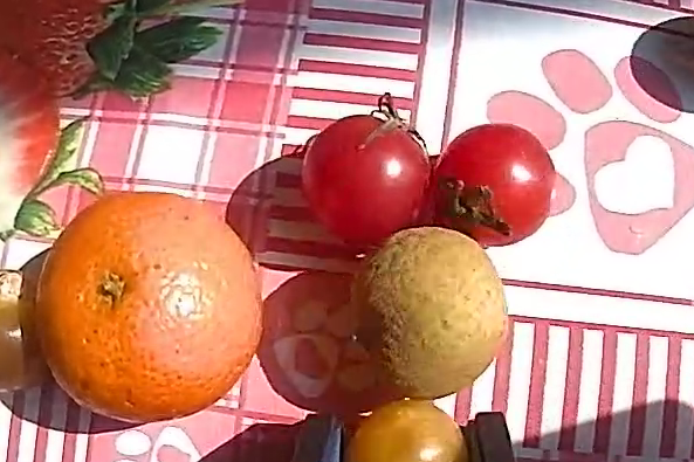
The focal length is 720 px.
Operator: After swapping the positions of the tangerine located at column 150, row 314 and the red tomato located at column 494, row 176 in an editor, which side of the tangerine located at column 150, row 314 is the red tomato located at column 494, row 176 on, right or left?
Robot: Left
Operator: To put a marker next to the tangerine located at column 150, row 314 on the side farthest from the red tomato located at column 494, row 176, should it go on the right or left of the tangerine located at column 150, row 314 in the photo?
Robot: Left
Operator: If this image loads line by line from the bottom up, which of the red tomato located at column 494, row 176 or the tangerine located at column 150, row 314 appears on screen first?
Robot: The tangerine
